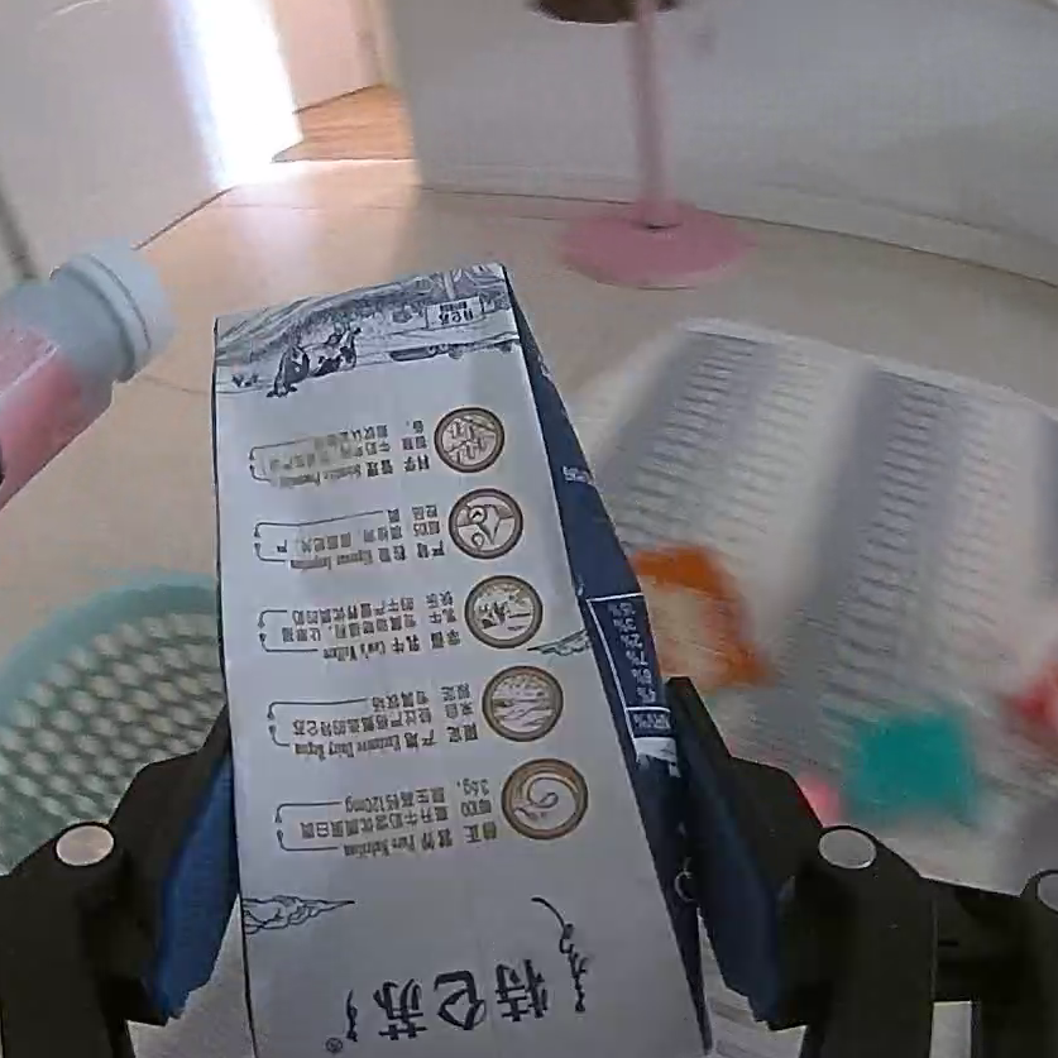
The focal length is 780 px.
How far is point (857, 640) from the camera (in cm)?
30.5
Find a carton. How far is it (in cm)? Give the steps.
Location: (437, 685)
Endpoints: (231, 725), (657, 660)
Apparent size = √((657 − 231)² + (725 − 660)²) = 431 px
Real size ≈ 5.8 cm
Depth = focal length × real size ÷ apparent size = 780 × 5.8 ÷ 431 = 10.5 cm
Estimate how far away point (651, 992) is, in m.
0.080
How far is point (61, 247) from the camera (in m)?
1.767
